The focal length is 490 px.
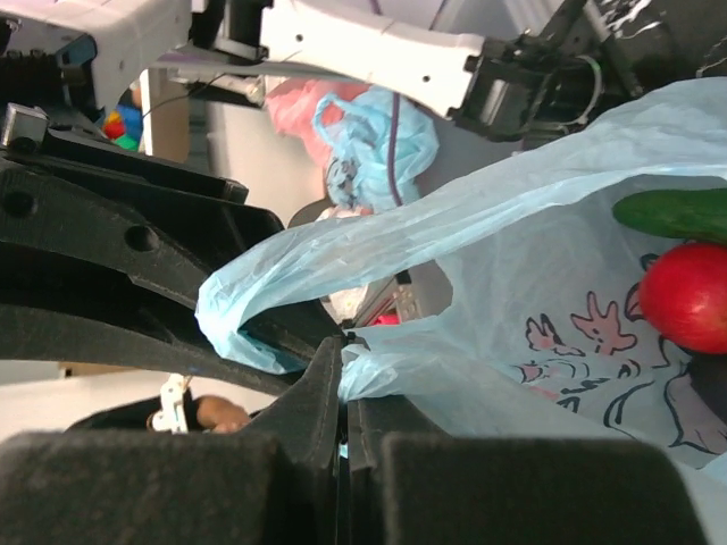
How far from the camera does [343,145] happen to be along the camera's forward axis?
836mm

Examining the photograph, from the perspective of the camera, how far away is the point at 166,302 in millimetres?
174

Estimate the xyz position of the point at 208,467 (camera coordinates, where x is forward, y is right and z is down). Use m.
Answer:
(0.032, -0.010, 0.013)

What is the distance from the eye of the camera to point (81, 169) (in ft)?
0.499

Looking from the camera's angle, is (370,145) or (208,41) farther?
(370,145)

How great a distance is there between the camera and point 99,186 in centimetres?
15.5

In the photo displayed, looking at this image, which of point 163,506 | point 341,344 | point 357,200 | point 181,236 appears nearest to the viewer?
point 163,506

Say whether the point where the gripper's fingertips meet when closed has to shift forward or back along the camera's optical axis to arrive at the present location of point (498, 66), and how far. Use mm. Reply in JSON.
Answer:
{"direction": "forward", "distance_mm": 269}

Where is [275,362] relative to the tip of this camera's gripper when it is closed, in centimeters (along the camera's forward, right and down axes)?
(0.7, -2.3, 0.8)

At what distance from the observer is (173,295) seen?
0.160 meters

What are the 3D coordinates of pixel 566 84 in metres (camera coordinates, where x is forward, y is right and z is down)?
(0.455, 0.186, -0.172)

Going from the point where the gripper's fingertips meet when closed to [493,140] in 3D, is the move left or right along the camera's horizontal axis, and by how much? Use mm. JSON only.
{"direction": "right", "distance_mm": 128}

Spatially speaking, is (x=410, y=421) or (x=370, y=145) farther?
(x=370, y=145)

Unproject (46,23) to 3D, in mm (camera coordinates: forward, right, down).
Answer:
(261, -172, -135)

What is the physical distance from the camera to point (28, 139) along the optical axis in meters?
0.148

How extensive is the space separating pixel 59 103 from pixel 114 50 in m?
0.087

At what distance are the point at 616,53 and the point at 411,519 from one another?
1.778ft

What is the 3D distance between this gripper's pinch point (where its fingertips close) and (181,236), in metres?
0.076

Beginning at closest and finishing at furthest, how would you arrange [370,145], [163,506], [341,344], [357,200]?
1. [163,506]
2. [341,344]
3. [370,145]
4. [357,200]

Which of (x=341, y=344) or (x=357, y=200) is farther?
(x=357, y=200)

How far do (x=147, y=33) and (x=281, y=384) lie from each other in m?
0.319

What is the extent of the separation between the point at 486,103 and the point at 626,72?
0.140 metres

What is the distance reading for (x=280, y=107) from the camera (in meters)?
0.852

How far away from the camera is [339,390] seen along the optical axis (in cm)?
10.0

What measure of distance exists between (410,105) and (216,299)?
2.236ft

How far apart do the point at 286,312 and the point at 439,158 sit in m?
0.649

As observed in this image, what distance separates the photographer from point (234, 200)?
0.677 ft
